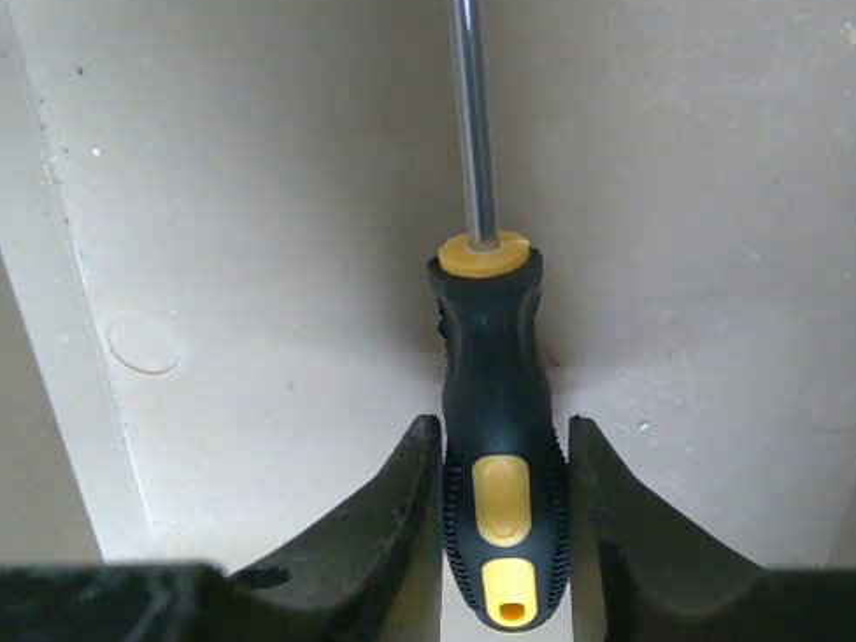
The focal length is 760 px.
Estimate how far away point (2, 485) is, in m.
0.144
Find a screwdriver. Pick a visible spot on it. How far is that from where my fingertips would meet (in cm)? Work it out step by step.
Where the fingertips would meet: at (512, 436), depth: about 14.9 cm
Screwdriver: at (504, 483), depth: about 13.0 cm
Ahead = object depth - fingertip depth = 13.0 - 14.9 = -1.9 cm
Right of the fingertips: about -0.1 cm
Down from the fingertips: about 0.6 cm
Straight-line distance = sqrt(ahead^2 + right^2 + down^2) = sqrt((-1.9)^2 + (-0.1)^2 + 0.6^2) = 2.0 cm
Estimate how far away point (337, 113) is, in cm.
13.2
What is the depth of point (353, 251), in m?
0.146
